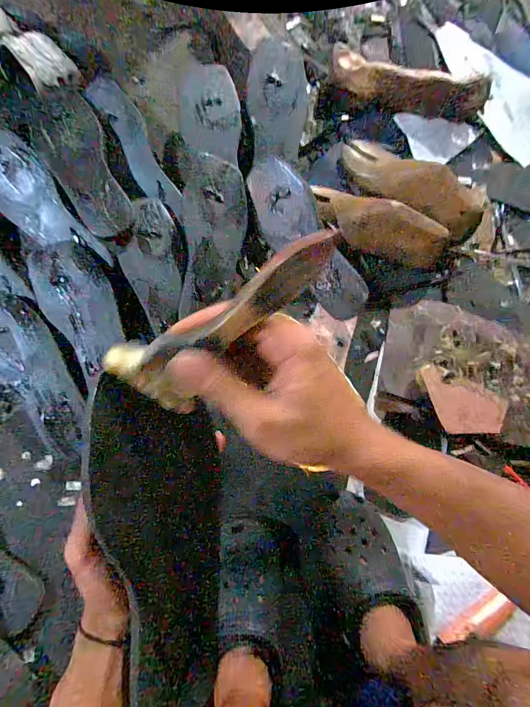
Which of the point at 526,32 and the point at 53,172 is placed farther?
the point at 526,32

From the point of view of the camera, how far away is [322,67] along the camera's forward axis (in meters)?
0.626

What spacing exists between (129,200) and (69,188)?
0.292 ft

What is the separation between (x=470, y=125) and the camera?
585 millimetres

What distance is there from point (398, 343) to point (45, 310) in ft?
1.678

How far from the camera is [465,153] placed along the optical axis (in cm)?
59.9

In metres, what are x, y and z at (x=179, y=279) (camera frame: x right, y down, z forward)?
(-0.124, -0.107, 0.507)

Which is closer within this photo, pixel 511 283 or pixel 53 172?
pixel 53 172

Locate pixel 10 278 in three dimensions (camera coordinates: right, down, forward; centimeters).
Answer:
(-37.7, -11.1, 52.2)

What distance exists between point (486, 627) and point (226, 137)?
0.757 m

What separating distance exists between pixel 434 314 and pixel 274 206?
0.291 m

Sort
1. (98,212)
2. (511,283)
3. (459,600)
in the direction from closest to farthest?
(459,600)
(98,212)
(511,283)

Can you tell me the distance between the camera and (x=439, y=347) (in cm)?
52.0

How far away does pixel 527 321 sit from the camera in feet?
1.856

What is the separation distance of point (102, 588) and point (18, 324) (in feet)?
1.321

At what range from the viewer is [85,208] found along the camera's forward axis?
0.521m

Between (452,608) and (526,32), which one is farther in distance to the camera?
(526,32)

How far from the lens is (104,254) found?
0.516 metres

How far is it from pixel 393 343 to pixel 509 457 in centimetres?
22.8

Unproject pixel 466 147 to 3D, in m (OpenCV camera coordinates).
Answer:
(0.340, -0.347, 0.595)

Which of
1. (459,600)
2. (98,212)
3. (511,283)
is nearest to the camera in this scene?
(459,600)

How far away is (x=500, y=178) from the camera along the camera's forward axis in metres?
0.595

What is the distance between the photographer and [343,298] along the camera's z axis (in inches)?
20.93
